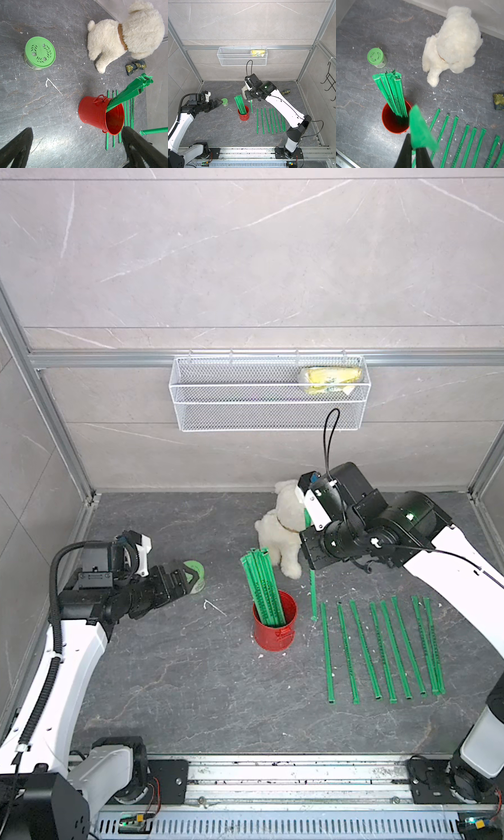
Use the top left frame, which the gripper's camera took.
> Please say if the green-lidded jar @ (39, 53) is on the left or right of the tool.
Looks like left.
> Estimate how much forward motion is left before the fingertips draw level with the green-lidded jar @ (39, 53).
15 centimeters.
